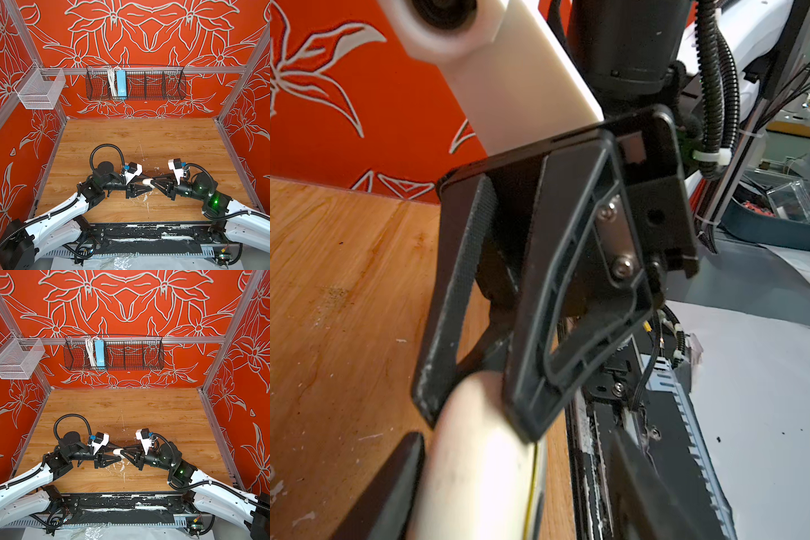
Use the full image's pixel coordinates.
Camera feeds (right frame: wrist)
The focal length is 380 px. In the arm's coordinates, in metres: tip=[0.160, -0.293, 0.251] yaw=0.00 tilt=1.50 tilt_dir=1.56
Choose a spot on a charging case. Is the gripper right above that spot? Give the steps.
Charging case: at (472, 481)
Spot straight below the gripper: (512, 449)
Gap right in the image ≈ -0.010 m
Gap up in the image ≈ -0.013 m
Image right, in the arm's axes = (cos(yaw), sin(yaw)) = (cos(0.00), sin(0.00)) = (1.000, 0.000)
Image up, in the arm's axes = (-sin(yaw), cos(yaw)) = (0.000, 1.000)
Move = gap right × image right + gap up × image up = -0.010 × (1.000, 0.000) + (-0.013) × (0.000, 1.000) = (-0.010, -0.013) m
New position = tip + move = (0.160, -0.293) + (-0.010, -0.013) = (0.150, -0.306) m
Distance to move = √((-0.010)² + (-0.013)²) = 0.016 m
Lined up (within 0.02 m)? 0.016 < 0.02, so yes
